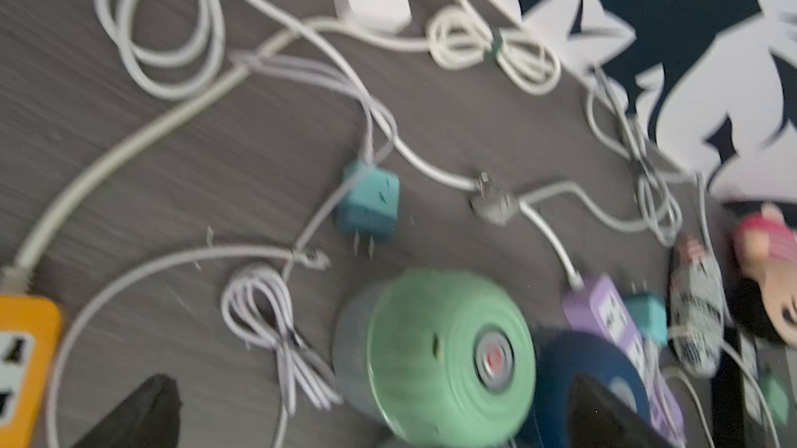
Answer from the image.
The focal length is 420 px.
[INFO] gripper tip distance to the teal adapter: 0.213 meters
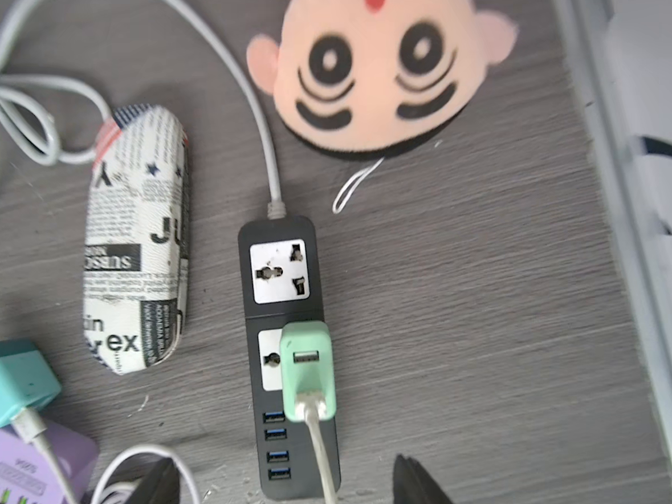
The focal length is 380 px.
[INFO] gripper tip distance to the mint green charger at 302,379: 0.089 meters
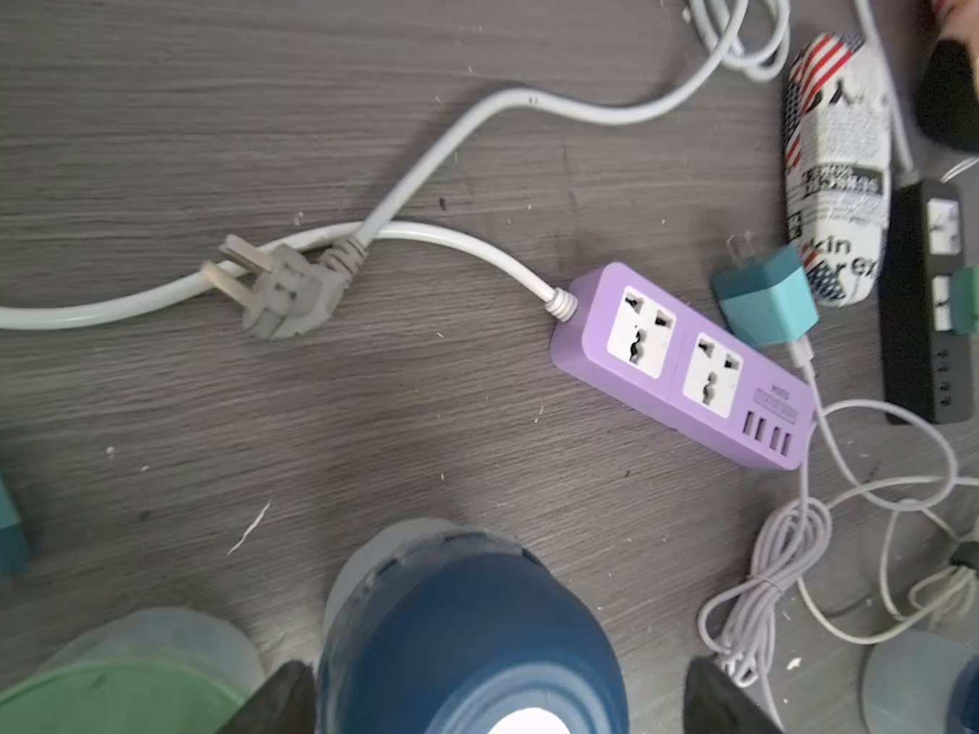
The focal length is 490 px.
[INFO] gripper tip distance to the navy grinder at 472,698: 0.020 meters
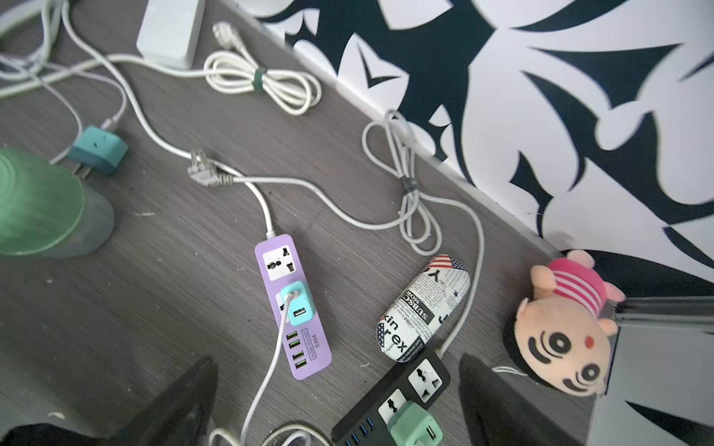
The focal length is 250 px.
[INFO] gripper tip distance to the plugged teal adapter at 295,305: 0.173 meters
